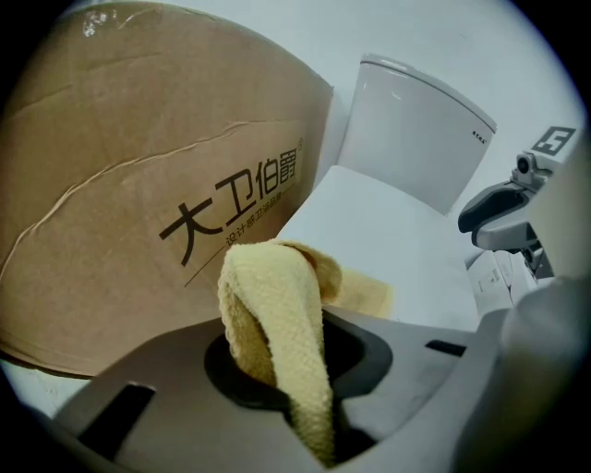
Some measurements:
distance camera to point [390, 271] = 162 mm
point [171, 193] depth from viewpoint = 111 mm
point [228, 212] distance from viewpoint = 208 mm
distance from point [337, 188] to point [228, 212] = 201 mm
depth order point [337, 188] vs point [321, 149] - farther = point [321, 149]
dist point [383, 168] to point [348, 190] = 151 mm
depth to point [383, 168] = 298 mm
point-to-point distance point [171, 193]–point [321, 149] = 531 mm
